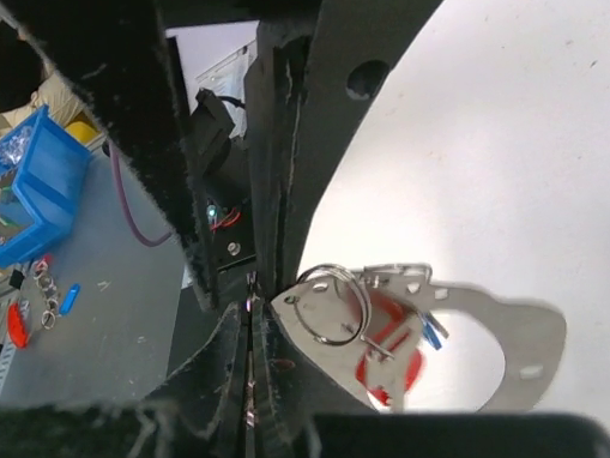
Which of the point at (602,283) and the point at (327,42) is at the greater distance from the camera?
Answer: The point at (602,283)
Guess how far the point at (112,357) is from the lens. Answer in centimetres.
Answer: 56.3 centimeters
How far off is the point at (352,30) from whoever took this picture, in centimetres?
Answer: 8.6 centimeters
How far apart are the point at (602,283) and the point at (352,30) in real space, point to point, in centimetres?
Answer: 30.6 centimeters
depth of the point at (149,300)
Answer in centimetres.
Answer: 58.2 centimeters
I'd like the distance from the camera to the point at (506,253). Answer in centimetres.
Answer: 37.5 centimeters
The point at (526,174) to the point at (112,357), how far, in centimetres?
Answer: 45.5 centimeters
